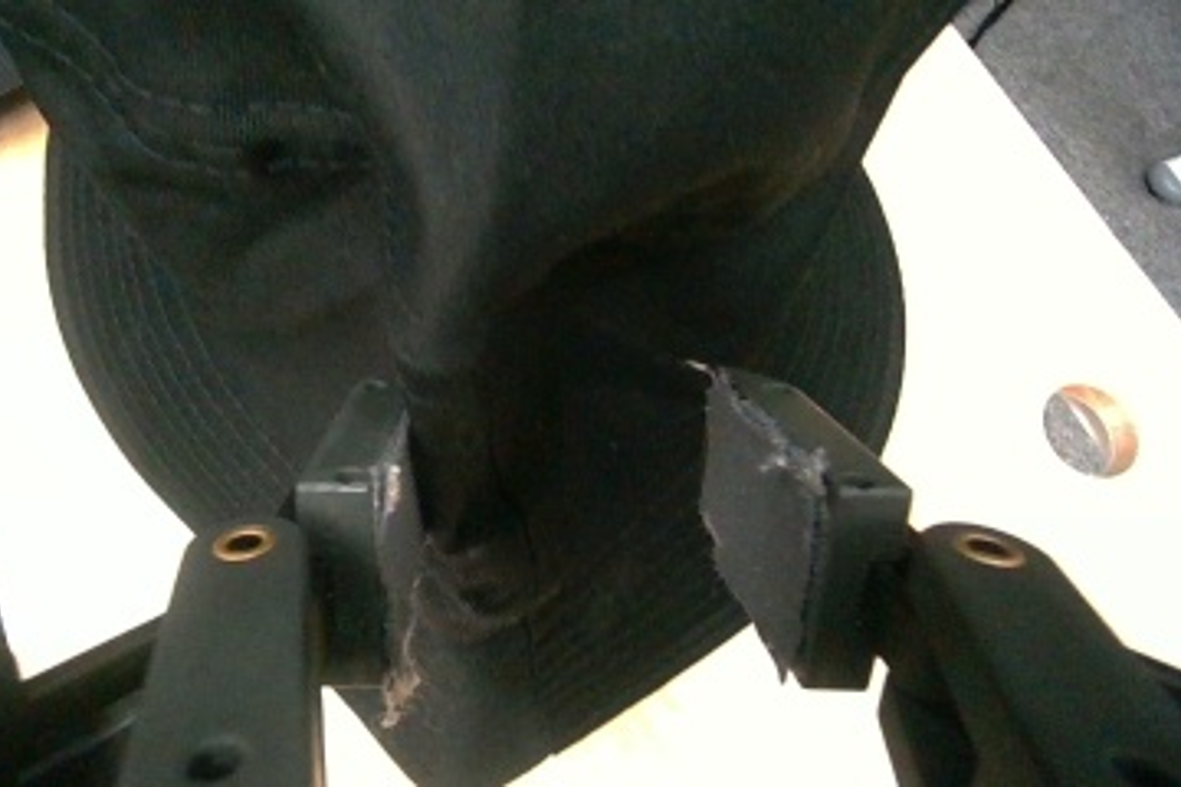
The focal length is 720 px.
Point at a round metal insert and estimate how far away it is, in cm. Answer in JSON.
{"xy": [1090, 431], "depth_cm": 36.8}
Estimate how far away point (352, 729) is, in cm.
30.6
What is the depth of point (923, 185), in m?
0.408
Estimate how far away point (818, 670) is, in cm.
7.9
